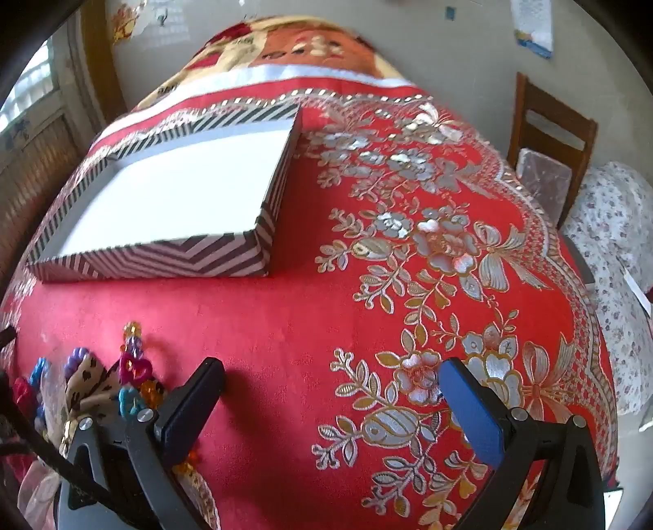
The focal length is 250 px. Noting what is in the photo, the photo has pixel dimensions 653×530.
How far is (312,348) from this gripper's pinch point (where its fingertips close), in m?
0.015

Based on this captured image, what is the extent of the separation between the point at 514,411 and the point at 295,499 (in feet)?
0.308

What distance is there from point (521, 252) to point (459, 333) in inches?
3.99

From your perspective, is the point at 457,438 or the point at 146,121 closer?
the point at 457,438

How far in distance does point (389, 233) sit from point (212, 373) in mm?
133

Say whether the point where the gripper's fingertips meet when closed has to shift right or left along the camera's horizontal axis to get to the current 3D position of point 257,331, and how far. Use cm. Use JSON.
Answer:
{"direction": "left", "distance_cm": 3.8}

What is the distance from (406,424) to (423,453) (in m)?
0.017

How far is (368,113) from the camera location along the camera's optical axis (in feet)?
0.903

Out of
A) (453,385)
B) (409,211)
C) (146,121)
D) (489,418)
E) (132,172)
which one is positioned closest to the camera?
(489,418)

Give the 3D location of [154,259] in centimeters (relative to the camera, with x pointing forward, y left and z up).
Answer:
(12.4, 10.5, 1.8)

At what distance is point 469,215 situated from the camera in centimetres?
17.4

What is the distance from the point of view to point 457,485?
0.257 ft

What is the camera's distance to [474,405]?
7.3cm

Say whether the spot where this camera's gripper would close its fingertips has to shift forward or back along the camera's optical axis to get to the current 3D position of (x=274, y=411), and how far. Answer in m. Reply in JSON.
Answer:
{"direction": "back", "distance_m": 0.027}

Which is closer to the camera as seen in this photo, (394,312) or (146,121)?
(394,312)

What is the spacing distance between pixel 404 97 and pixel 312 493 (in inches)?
17.39

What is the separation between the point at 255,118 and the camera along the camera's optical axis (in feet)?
0.802

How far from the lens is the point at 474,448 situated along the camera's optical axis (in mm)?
66

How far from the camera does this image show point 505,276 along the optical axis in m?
0.141

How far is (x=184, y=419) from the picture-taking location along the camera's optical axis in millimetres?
68

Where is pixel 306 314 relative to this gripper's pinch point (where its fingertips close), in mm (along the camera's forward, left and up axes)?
(0, 13, 23)

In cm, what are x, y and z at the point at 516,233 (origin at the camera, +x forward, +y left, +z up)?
(16.4, -15.7, 4.7)

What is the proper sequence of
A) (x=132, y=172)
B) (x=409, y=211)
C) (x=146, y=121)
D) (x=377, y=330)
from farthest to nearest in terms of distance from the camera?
1. (x=146, y=121)
2. (x=132, y=172)
3. (x=409, y=211)
4. (x=377, y=330)

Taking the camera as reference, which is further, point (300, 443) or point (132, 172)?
point (132, 172)

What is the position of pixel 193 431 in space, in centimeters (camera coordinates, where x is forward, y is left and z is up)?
(7.2, 4.9, -5.2)

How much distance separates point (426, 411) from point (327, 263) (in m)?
0.097

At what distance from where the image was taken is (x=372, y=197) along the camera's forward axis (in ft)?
0.601
